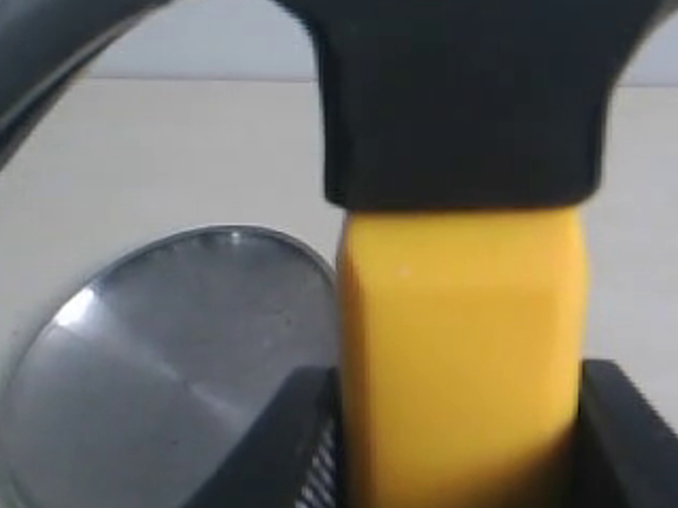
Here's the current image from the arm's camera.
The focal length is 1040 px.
straight-line distance the hammer at <489, 22> to the spot at pixel <270, 126> - 685 millimetres
the hammer at <489, 22> range from camera - 84 millimetres
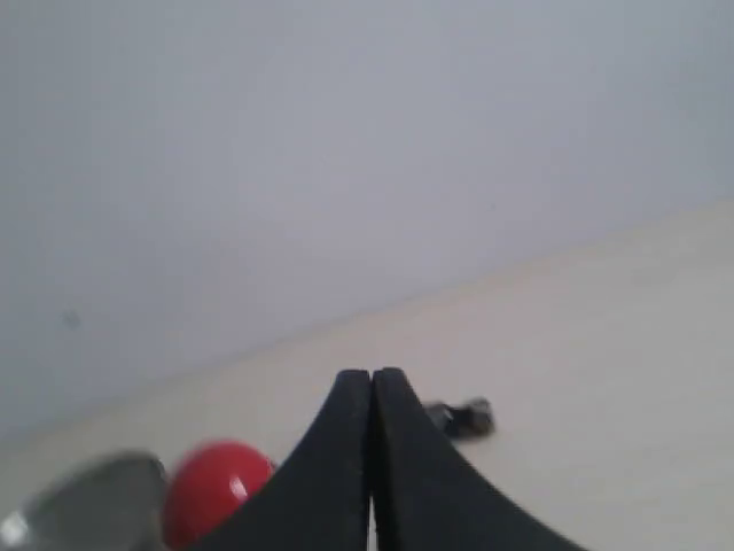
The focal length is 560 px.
straight-line distance the spot at pixel <93, 192> to the spot at pixel <233, 375> - 281 millimetres
the spot at pixel <62, 196> range from camera - 674 millimetres
